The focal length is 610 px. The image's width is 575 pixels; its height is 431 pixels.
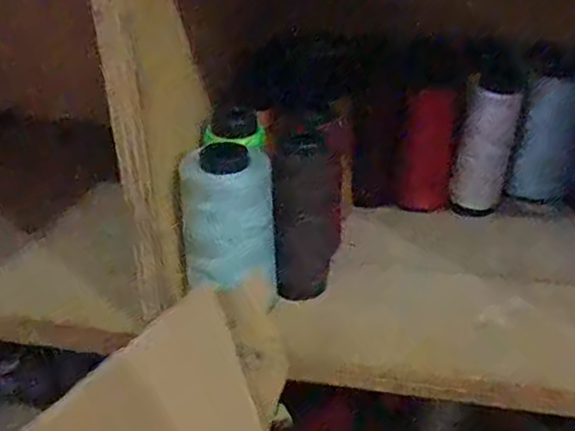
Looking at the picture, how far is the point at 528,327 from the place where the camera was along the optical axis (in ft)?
1.313

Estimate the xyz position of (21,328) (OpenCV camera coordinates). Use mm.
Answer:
(-181, 77, 408)

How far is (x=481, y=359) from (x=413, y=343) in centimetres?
4.4

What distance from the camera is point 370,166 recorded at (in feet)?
1.737

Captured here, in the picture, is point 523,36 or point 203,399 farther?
point 523,36

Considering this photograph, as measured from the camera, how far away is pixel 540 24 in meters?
0.378

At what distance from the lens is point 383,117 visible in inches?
20.23

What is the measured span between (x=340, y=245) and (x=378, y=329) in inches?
2.72

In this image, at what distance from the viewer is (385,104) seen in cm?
51.1

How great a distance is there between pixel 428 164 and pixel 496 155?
0.056 meters

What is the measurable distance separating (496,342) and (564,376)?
0.139ft

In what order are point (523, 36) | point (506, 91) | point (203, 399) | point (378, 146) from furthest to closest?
point (378, 146), point (506, 91), point (523, 36), point (203, 399)

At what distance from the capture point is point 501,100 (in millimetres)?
449

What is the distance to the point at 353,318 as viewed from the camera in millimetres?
434

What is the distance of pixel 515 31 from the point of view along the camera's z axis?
405 mm

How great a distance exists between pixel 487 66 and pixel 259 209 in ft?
0.673

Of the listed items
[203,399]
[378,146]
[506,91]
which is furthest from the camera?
[378,146]

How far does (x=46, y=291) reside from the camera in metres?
0.427

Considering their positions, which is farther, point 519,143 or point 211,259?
point 519,143

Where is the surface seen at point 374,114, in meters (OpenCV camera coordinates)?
(0.073, -0.085, 0.516)

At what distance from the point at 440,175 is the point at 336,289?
15.3 cm

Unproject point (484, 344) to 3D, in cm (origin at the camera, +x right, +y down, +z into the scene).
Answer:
(12.8, 8.3, 40.1)

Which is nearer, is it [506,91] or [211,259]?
[211,259]
